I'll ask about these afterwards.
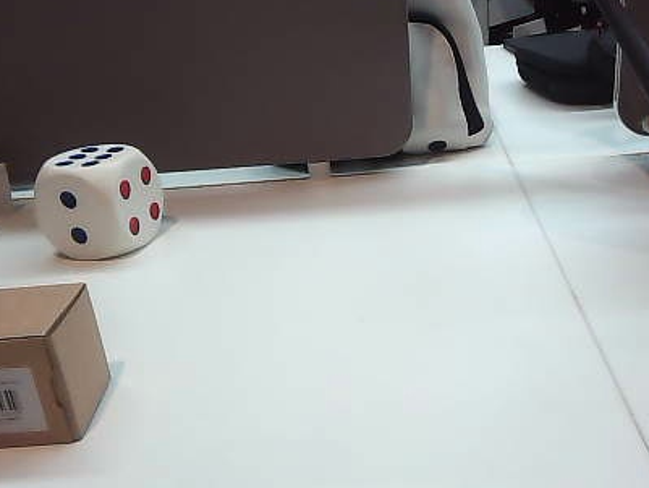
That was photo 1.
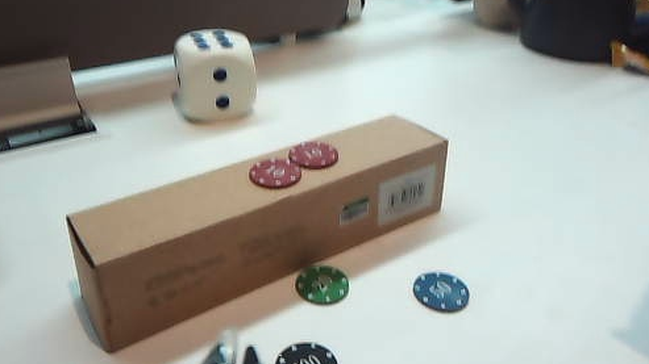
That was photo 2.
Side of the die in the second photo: left.
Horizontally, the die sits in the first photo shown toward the left.
